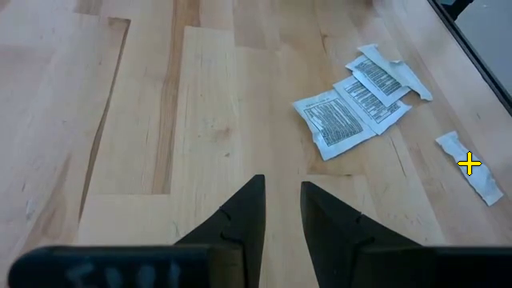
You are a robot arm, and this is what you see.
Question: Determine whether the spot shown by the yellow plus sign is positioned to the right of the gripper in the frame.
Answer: Yes.

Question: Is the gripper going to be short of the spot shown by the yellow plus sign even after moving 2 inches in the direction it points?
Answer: Yes.

